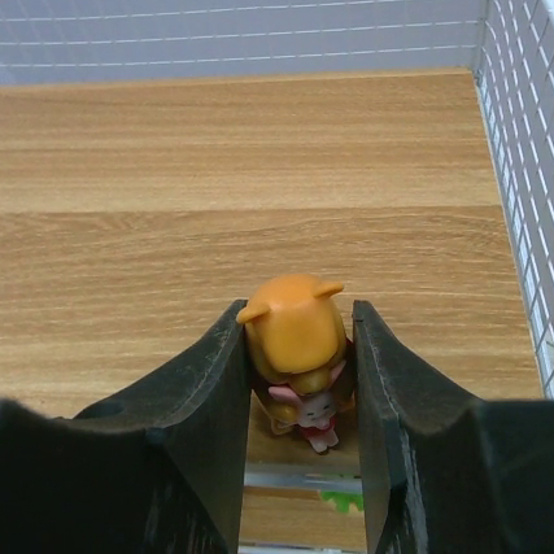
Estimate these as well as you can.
Operator: From fingertips to the orange-yellow toy, what's the distance? Use mm. Digits only.
Robot: 37
